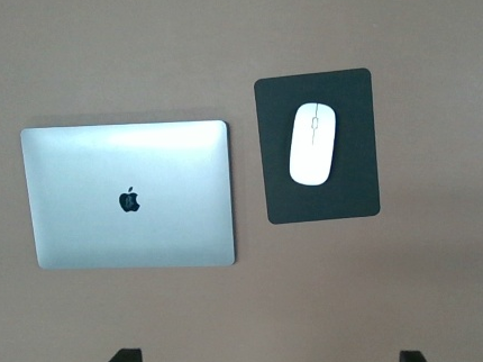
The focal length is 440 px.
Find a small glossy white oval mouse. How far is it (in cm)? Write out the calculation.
Location: (315, 119)
Opposite edges: (308, 185), (316, 103)
Size in the image = √((316 − 308)² + (185 − 103)²) = 82 px
Physical size ≈ 11.5 cm
Depth = focal length × physical size / size in the image = 440 × 11.5 / 82 = 61.7 cm
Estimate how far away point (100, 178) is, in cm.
63.4
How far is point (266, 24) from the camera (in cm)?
60.0
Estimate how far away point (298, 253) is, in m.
0.65
